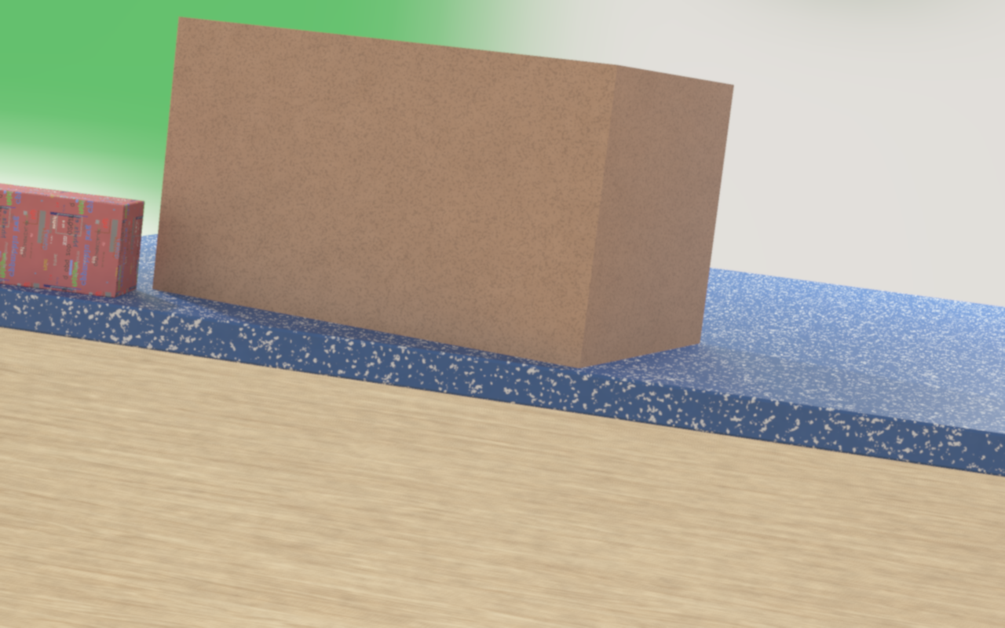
Input: From this vantage point, how far off is the spot at pixel column 485, row 294?
(A) 15.2 feet
(B) 2.5 feet
(C) 4.5 feet
(D) 8.3 feet
Output: C
Input: Given 3 feet, is the spot at pixel column 105, row 258 nearer the camera than that?
(A) No
(B) Yes
Output: A
Input: Give me the range from the camera to the spot at pixel column 155, row 238.
(A) 2.3 feet
(B) 3.8 feet
(C) 6.3 feet
Output: C
Input: The spot at pixel column 619, row 193 is how far from the camera?
(A) 4.5 feet
(B) 21.0 feet
(C) 9.7 feet
Output: A
Input: Camera-to-spot at pixel column 920, row 504 range?
(A) 11.1 feet
(B) 7.3 feet
(C) 26.0 feet
(D) 17.0 feet
Output: D
